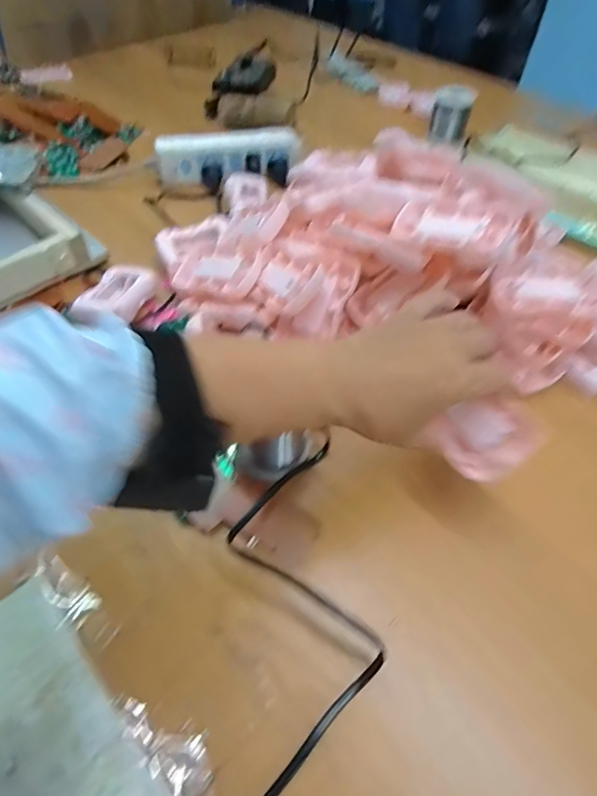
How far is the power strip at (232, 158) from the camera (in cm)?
61.2
